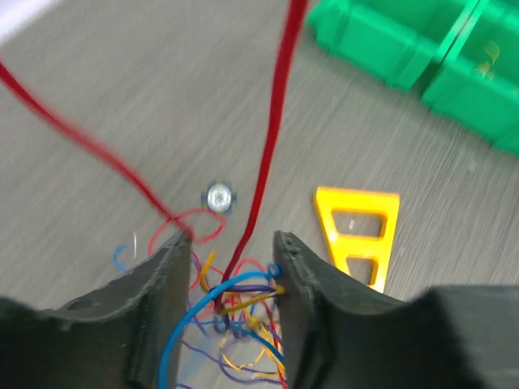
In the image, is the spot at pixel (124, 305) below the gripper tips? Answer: Yes.
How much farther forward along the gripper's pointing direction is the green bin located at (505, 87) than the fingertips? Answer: Approximately 10.4 in.
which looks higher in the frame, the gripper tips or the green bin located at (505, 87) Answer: In the frame, the green bin located at (505, 87) appears higher than the gripper tips.
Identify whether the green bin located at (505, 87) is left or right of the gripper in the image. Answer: Right, judging by the image.
